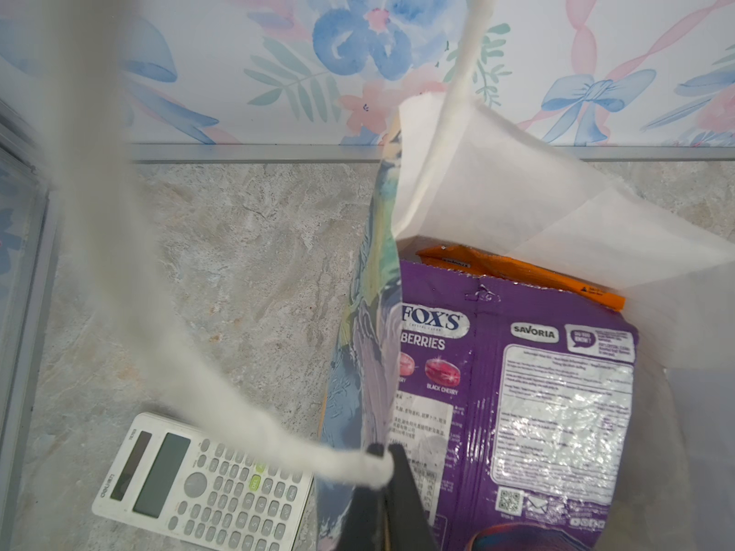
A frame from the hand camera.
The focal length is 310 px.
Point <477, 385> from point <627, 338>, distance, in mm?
73
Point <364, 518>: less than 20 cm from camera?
Yes
